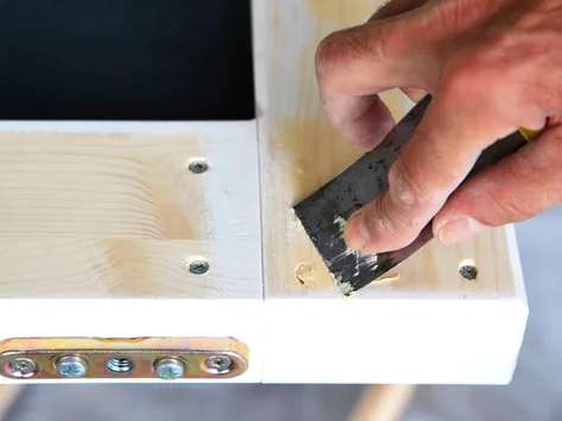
Could you work out the distance between pixel (335, 302) and the metal bracket located at (121, 357)? Use inches. Roughly is fine. Use a full sentence.
Answer: The segment joining pixel (335, 302) and the metal bracket located at (121, 357) has a length of 3 inches.
Given 30 inches, is the metal bracket nearer the camera than that? Yes or no?
Answer: Yes
In this picture, how far from the camera is the putty knife? Use inches. Roughly is fine. Use a full sentence.
Answer: The putty knife is at a depth of 21 inches.
how far is pixel (100, 185) from the putty knife located at (368, 187) in real life
Use inches. Roughly is fine. Use a full sentence.
Answer: The 3D distance between the putty knife located at (368, 187) and pixel (100, 185) comes to 4 inches.
what is distance of pixel (335, 302) to the camera
Use inches. Roughly is fine. Use a full sentence.
Answer: The camera is separated from pixel (335, 302) by 20 inches.
